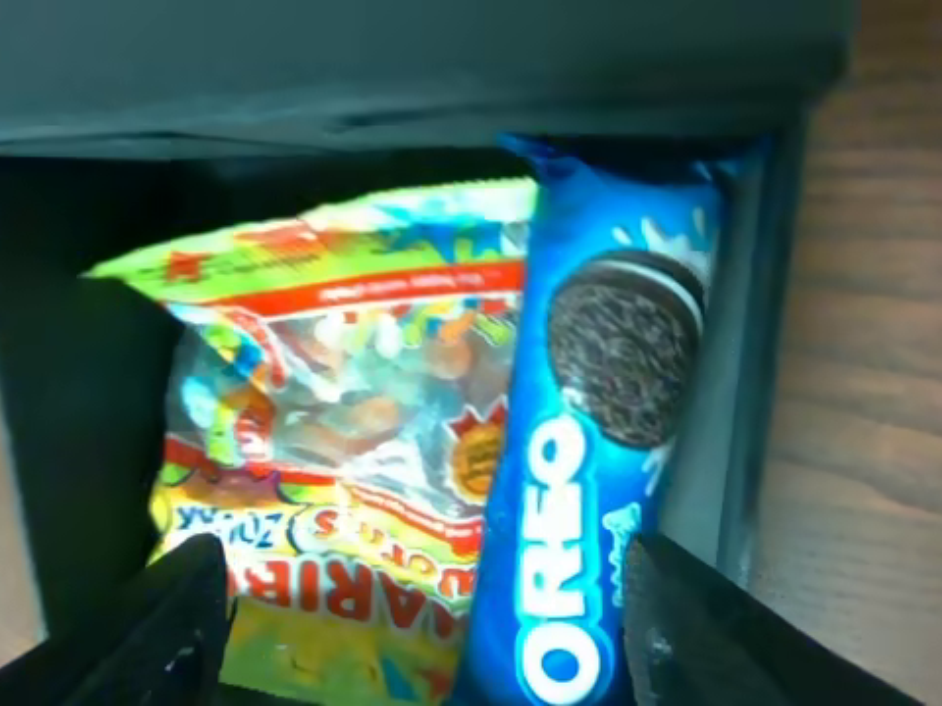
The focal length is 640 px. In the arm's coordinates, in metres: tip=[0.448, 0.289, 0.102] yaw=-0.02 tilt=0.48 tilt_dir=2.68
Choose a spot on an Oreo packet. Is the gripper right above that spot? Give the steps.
Oreo packet: at (625, 234)
Where the gripper would land: (529, 443)
Error right in the image ≈ 0.019 m
Error up in the image ≈ 0.049 m
Image right, in the arm's axes = (cos(yaw), sin(yaw)) = (cos(-0.02), sin(-0.02)) = (1.000, -0.020)
Image up, in the arm's axes = (-sin(yaw), cos(yaw)) = (0.020, 1.000)
Move = error right × image right + error up × image up = 0.019 × (1.000, -0.020) + 0.049 × (0.020, 1.000) = (0.020, 0.049) m
Goal = tip + move = (0.448, 0.289) + (0.020, 0.049) = (0.468, 0.338) m
Length of the move = √(0.020² + 0.049²) = 0.053 m
Lined up (within 0.02 m)? 0.053 ≥ 0.02, so no
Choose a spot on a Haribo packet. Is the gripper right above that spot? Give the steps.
Haribo packet: at (346, 304)
Where the gripper would land: (529, 443)
Error right in the image ≈ -0.060 m
Error up in the image ≈ 0.026 m
Image right, in the arm's axes = (cos(yaw), sin(yaw)) = (cos(-0.02), sin(-0.02)) = (1.000, -0.020)
Image up, in the arm's axes = (-sin(yaw), cos(yaw)) = (0.020, 1.000)
Move = error right × image right + error up × image up = -0.060 × (1.000, -0.020) + 0.026 × (0.020, 1.000) = (-0.059, 0.027) m
Goal = tip + move = (0.448, 0.289) + (-0.059, 0.027) = (0.389, 0.316) m
Length of the move = √((-0.059)² + 0.027²) = 0.065 m
Lined up (within 0.02 m)? 0.065 ≥ 0.02, so no
